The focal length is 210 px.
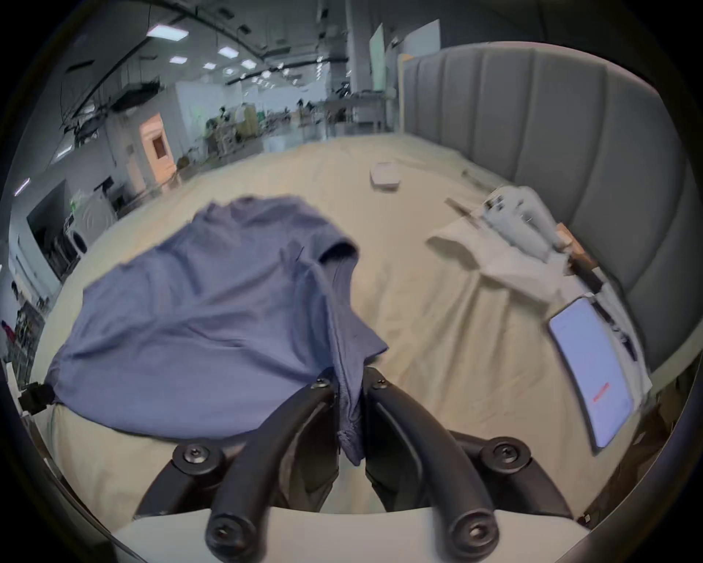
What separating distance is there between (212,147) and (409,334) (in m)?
6.92

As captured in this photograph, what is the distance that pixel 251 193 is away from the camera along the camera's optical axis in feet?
1.26

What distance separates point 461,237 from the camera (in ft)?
0.72

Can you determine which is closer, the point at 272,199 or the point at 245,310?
the point at 245,310

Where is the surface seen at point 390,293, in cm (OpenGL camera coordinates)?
(3.5, -1.1, -18.6)

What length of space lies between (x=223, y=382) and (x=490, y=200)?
38.3cm

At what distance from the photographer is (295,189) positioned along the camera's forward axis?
1.185ft

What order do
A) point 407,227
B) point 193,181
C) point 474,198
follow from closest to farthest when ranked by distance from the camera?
point 407,227 → point 474,198 → point 193,181

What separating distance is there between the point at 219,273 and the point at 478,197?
40.4cm

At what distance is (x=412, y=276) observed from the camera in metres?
0.20

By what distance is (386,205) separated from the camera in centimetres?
28.9

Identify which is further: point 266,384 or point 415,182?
point 415,182

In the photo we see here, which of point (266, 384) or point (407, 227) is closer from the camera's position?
point (266, 384)

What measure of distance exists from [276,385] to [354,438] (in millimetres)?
81

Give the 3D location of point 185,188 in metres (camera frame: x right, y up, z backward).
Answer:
(-0.679, 0.380, -0.610)

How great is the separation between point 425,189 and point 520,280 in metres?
0.22

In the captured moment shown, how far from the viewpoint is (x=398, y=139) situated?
592 mm

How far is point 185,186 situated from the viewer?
643 millimetres

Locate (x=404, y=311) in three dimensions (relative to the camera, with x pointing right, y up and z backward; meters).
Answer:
(0.045, -0.026, -0.172)

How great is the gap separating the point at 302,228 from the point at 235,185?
35.9 centimetres

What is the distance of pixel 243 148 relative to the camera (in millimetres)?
4083

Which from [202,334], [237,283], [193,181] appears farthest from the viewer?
[193,181]

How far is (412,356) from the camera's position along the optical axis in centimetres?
14.5
